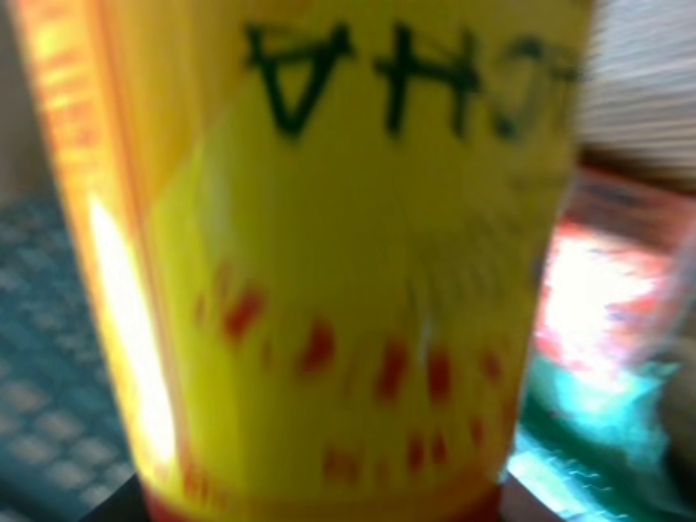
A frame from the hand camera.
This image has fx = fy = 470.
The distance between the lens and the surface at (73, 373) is 13.5 inches.
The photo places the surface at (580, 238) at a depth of 3.9 inches.
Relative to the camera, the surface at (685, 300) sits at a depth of 4.8 inches.
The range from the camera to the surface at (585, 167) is 4.4 inches.
